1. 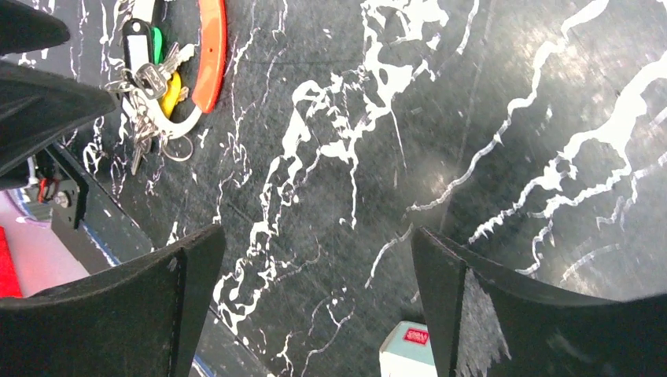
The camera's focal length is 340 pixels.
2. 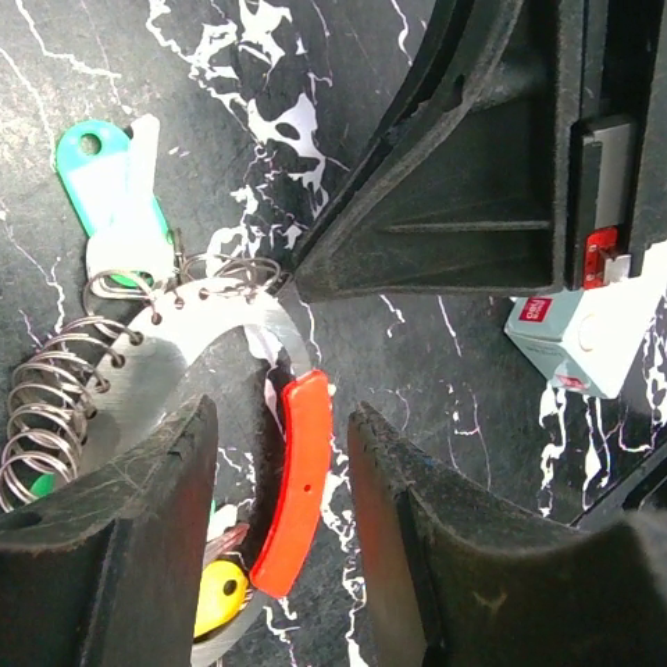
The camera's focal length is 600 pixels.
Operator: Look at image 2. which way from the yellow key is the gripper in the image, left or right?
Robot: right
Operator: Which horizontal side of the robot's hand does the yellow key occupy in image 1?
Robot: left
